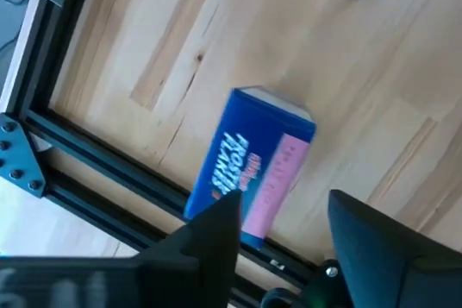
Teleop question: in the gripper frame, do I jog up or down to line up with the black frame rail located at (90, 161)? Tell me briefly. Go down.
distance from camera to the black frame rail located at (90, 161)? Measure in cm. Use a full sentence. The camera sees the black frame rail located at (90, 161) at a depth of 25.9 cm.
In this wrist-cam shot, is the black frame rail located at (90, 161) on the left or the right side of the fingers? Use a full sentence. The black frame rail located at (90, 161) lies to the gripper's left.
